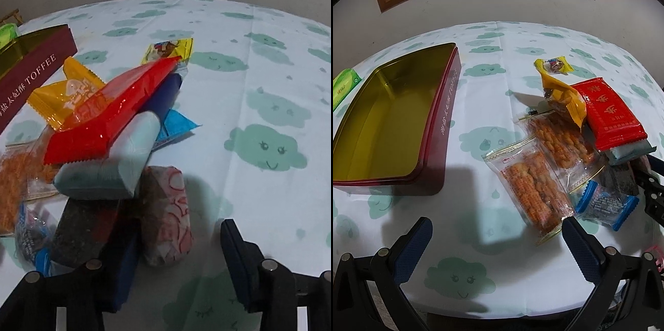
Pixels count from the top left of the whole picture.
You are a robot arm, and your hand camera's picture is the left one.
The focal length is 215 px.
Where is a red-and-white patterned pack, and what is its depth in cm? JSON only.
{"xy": [168, 215], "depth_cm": 10.6}
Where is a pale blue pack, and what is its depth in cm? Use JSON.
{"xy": [112, 166], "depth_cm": 8.5}
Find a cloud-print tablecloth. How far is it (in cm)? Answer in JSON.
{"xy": [307, 135], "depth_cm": 16.4}
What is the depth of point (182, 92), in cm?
19.8
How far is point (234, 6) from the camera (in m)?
0.381
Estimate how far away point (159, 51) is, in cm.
21.7
